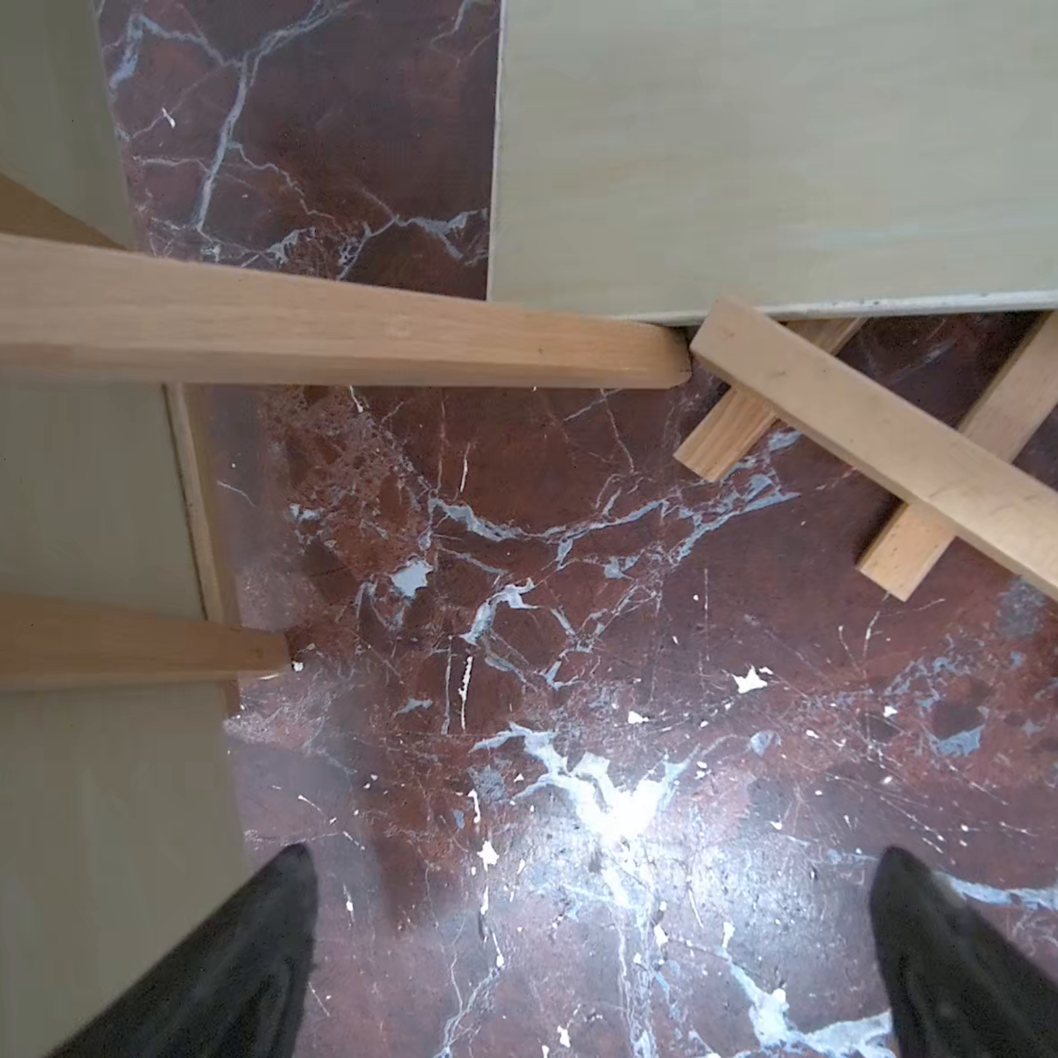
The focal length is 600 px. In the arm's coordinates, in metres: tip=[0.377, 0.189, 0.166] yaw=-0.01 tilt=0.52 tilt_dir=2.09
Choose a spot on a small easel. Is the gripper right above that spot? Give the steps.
Small easel: at (1024, 531)
Spot straight below the gripper: (699, 656)
Error right in the image ≈ 0.097 m
Error up in the image ≈ 0.050 m
Image right, in the arm's axes = (cos(yaw), sin(yaw)) = (cos(-0.01), sin(-0.01)) = (1.000, -0.010)
Image up, in the arm's axes = (-sin(yaw), cos(yaw)) = (0.010, 1.000)
Move = error right · image right + error up · image up = 0.097 · (1.000, -0.010) + 0.050 · (0.010, 1.000) = (0.098, 0.049) m
Goal = tip + move = (0.377, 0.189) + (0.098, 0.049) = (0.475, 0.238) m
Length of the move = √(0.098² + 0.049²) = 0.110 m
Lined up (within 0.02 m)? 0.110 ≥ 0.02, so no
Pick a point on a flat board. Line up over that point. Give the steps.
Flat board: at (954, 156)
Spot straight below the gripper: (699, 656)
Error right in the image ≈ 0.081 m
Error up in the image ≈ 0.160 m
Image right, in the arm's axes = (cos(yaw), sin(yaw)) = (cos(-0.01), sin(-0.01)) = (1.000, -0.010)
Image up, in the arm's axes = (-sin(yaw), cos(yaw)) = (0.010, 1.000)
Move = error right · image right + error up · image up = 0.081 · (1.000, -0.010) + 0.160 · (0.010, 1.000) = (0.083, 0.159) m
Goal = tip + move = (0.377, 0.189) + (0.083, 0.159) = (0.460, 0.348) m
Length of the move = √(0.083² + 0.159²) = 0.179 m
Lined up already (within 0.02 m)? 0.179 ≥ 0.02, so no
